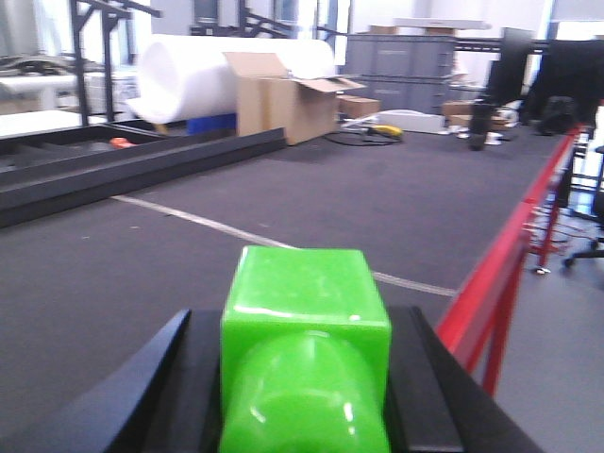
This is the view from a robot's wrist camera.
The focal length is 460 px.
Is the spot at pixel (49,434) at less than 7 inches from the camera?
yep
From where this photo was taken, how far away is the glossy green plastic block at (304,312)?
3.8 inches
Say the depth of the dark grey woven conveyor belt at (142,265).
33.2 inches
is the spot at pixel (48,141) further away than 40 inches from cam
yep
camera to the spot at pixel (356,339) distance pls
3.7 inches
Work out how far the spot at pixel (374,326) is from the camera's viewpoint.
3.7 inches
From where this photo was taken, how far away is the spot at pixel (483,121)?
70.6 inches
